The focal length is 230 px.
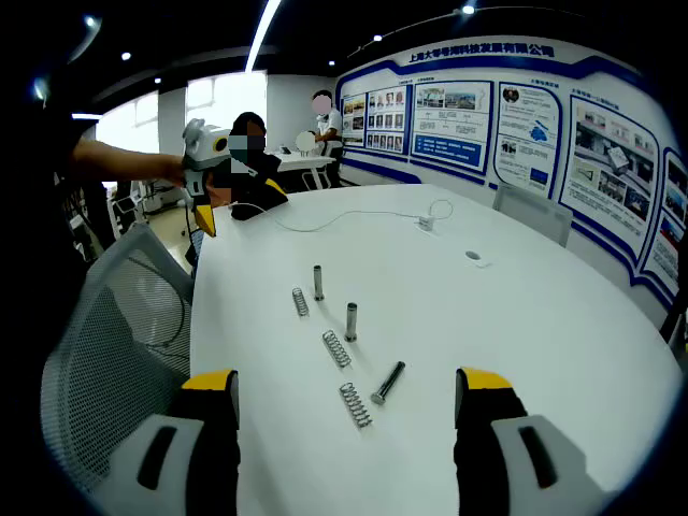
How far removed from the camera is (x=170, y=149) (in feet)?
9.648

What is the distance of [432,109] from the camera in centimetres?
212.0

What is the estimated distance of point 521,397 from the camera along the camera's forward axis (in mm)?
189

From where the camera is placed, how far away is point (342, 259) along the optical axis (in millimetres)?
457

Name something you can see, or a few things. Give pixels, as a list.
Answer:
- mesh chair (118, 323)

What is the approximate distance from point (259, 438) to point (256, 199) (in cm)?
67.5

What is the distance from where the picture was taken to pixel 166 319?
10.99 inches

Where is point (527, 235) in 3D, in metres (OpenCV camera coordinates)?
(0.692, -0.117, 0.669)

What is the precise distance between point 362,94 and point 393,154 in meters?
1.441

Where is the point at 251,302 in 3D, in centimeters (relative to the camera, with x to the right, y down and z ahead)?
(-15.5, 5.8, 33.8)

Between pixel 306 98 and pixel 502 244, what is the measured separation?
15.870ft

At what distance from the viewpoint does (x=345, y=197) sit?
33.82 inches

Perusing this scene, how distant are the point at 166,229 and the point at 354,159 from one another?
3500 mm

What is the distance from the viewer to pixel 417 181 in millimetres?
2796

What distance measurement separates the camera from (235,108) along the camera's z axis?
3.215 m

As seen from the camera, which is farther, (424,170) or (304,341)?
(424,170)

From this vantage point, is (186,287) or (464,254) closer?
(186,287)

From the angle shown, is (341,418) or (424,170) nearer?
(341,418)
